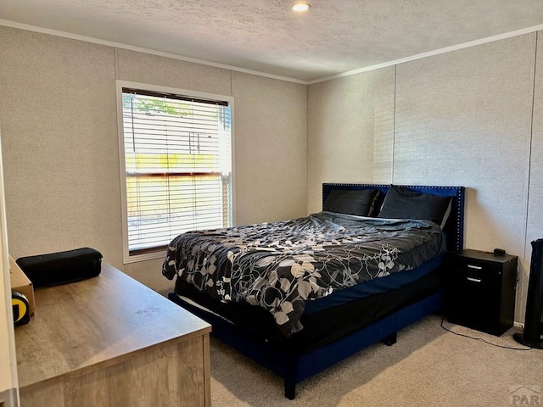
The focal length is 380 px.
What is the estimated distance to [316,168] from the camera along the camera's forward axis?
5039mm

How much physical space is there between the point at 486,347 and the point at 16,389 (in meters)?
3.14

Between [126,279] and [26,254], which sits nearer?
[126,279]

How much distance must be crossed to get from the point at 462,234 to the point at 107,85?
141 inches

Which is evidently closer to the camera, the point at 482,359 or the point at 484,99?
the point at 482,359

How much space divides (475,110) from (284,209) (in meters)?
2.42

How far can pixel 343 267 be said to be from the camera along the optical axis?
2438 mm

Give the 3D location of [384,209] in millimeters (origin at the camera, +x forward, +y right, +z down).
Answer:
(3922, 1176, 57)

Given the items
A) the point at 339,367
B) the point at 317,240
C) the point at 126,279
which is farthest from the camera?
the point at 317,240

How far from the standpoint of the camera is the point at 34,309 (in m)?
1.37

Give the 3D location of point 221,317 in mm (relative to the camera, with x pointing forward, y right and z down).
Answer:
(2764, -363, 835)

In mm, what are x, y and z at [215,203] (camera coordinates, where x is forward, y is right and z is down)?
(4266, -637, -5)

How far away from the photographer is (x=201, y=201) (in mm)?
4148

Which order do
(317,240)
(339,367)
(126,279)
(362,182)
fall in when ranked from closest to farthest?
1. (126,279)
2. (339,367)
3. (317,240)
4. (362,182)

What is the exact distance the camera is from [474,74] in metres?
3.47

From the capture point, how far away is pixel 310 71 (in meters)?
4.52

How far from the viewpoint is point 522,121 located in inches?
126

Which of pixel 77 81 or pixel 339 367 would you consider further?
pixel 77 81

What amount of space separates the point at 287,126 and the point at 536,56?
8.72 ft

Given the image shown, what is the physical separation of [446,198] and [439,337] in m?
1.28

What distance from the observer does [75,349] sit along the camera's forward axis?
3.62 feet

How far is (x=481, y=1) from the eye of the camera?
8.52 feet

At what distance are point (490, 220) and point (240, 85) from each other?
2.94 m
